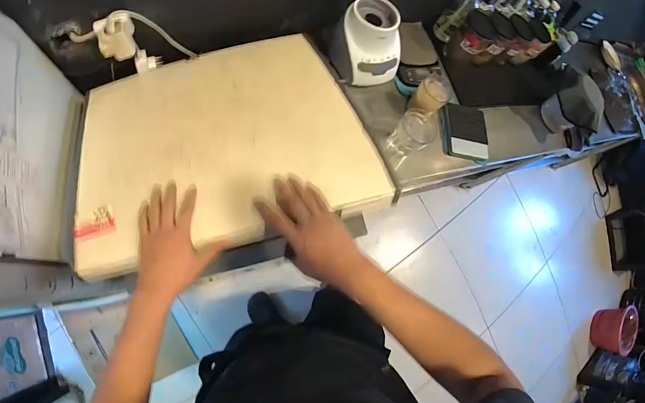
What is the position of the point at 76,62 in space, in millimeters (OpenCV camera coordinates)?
(-551, -350, 643)

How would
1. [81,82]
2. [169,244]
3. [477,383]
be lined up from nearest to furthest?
[477,383] < [169,244] < [81,82]

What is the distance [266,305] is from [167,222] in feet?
3.093

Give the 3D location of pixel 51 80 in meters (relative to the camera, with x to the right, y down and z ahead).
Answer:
(-0.577, -0.294, 0.589)

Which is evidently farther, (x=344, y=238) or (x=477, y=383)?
(x=344, y=238)

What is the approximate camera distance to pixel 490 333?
1.607m

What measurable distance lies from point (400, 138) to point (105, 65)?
0.715 metres

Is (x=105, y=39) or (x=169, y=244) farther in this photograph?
(x=105, y=39)

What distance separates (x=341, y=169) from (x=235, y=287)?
97.4cm

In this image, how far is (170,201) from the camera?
510 mm

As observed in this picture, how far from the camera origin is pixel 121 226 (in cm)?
50.1

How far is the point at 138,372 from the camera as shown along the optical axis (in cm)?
36.4

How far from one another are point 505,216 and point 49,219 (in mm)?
1854

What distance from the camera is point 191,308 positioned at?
1.332m

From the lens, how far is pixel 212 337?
1.352 m

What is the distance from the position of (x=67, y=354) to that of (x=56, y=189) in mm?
1112

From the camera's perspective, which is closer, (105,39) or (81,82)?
(105,39)

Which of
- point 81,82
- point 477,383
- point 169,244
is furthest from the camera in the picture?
point 81,82

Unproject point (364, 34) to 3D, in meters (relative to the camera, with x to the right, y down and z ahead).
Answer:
(0.116, -0.382, 0.758)

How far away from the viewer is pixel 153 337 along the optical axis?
39.5cm

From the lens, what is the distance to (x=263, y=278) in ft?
4.643

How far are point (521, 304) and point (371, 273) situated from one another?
1689mm

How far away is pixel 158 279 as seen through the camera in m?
0.424
